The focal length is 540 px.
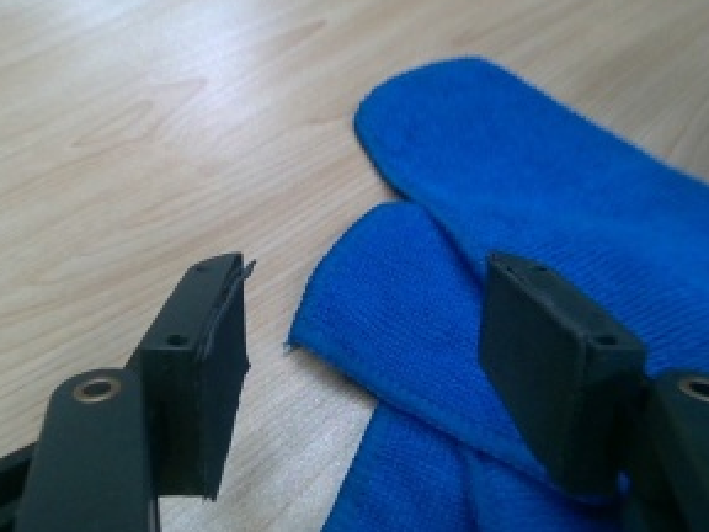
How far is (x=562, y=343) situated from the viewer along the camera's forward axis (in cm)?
7.3

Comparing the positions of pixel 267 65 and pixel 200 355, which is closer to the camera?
pixel 200 355

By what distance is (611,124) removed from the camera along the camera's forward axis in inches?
9.23

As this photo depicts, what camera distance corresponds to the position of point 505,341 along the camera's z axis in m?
0.09

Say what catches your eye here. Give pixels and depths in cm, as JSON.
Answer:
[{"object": "blue cloth", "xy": [572, 190], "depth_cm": 19.6}]

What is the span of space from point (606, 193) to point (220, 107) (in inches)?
5.90

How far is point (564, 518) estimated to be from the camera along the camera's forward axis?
0.352 feet

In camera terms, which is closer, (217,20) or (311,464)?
(311,464)

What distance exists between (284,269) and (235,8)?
0.16 metres

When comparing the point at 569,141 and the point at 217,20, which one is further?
the point at 217,20

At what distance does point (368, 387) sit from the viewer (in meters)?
0.15

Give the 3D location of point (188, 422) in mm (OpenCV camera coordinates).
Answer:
(-23, 22, 72)

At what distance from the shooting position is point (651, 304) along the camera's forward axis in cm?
14.4

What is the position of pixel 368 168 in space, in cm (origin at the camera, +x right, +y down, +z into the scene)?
(0.5, -3.7, 20.3)

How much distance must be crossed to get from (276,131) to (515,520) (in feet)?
0.52

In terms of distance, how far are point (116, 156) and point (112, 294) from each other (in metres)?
0.06

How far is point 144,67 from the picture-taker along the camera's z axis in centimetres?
22.5

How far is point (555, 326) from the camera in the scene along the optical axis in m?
0.07
